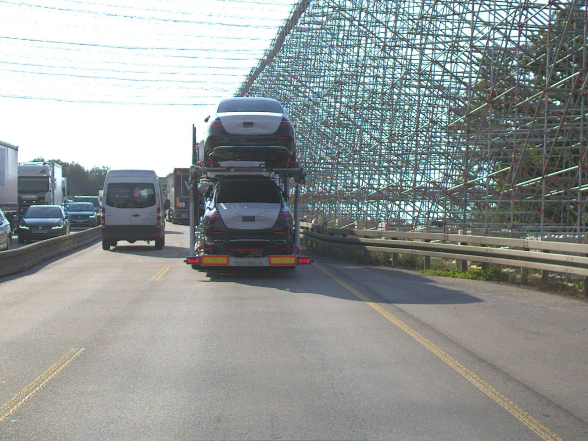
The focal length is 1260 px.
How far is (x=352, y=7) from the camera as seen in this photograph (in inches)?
2666

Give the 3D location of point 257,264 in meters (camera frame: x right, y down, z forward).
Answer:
(-0.73, 0.88, 25.29)

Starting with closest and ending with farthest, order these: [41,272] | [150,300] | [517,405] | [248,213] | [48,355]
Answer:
1. [517,405]
2. [48,355]
3. [150,300]
4. [248,213]
5. [41,272]

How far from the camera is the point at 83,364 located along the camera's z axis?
39.0ft

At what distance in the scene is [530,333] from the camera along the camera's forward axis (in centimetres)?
1502

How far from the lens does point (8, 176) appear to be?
160 feet

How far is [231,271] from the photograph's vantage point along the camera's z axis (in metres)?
28.5

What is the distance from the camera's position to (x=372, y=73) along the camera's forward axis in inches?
2561

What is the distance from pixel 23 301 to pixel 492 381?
33.7 ft

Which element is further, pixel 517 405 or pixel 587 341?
pixel 587 341

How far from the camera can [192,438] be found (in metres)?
8.22

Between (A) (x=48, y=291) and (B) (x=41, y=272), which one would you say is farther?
(B) (x=41, y=272)

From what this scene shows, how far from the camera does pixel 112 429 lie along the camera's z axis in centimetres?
852

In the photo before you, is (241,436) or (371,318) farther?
(371,318)

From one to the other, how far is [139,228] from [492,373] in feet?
94.8

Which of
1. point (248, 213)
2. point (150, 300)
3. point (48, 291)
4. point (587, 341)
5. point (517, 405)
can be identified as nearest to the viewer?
point (517, 405)

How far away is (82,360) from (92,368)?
2.32ft

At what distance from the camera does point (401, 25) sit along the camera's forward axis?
60.2 meters

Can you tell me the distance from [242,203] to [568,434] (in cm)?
1739

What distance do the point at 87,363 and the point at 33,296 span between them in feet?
29.4

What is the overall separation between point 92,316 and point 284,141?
29.2 ft

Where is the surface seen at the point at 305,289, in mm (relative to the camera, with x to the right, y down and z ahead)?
(206, 1240, 22809)

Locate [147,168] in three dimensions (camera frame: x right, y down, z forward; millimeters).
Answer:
(-4656, -1657, 40023)
